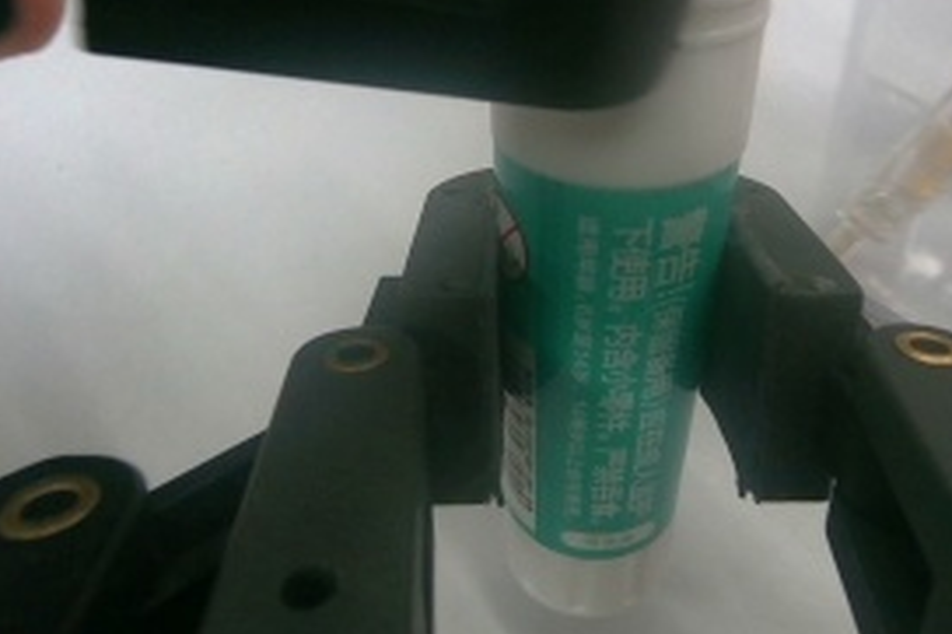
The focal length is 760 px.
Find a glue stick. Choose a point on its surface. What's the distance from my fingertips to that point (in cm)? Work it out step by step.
Where the fingertips would meet: at (601, 285), depth ≈ 11.2 cm
Glue stick: at (617, 176), depth ≈ 7.6 cm
Forward = object depth − fingertip depth = 7.6 − 11.2 = -3.6 cm
Right of the fingertips ≈ -0.1 cm
Down from the fingertips ≈ -1.3 cm
Total distance = √(forward² + right² + down²) = √((-3.6)² + (-0.1)² + (-1.3)²) = 3.8 cm
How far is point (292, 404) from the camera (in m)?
0.063
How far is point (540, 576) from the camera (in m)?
0.111
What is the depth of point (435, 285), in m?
0.077
